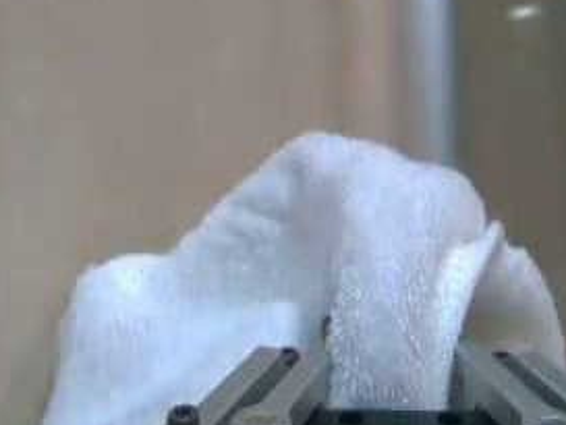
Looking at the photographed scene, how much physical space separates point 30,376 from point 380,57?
0.929 ft

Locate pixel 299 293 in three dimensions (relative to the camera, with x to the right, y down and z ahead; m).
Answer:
(0.005, 0.016, 0.196)

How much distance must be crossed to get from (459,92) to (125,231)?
0.965 feet

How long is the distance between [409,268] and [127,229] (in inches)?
5.56

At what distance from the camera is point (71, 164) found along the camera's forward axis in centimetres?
25.8

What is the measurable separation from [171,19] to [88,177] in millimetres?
70

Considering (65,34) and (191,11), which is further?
(191,11)

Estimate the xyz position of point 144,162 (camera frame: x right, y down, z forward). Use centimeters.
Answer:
(-5.6, -1.7, 28.5)

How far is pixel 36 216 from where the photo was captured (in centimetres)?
24.6

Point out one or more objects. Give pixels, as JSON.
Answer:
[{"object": "towel", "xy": [322, 301]}]

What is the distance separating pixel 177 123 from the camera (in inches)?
11.85

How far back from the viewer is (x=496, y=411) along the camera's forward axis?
5.52 inches

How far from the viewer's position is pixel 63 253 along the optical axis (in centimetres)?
25.4

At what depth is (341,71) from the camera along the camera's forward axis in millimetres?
409

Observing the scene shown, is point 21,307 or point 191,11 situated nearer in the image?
point 21,307

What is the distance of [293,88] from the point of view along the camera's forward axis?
1.212ft

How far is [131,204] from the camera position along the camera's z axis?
0.916 feet
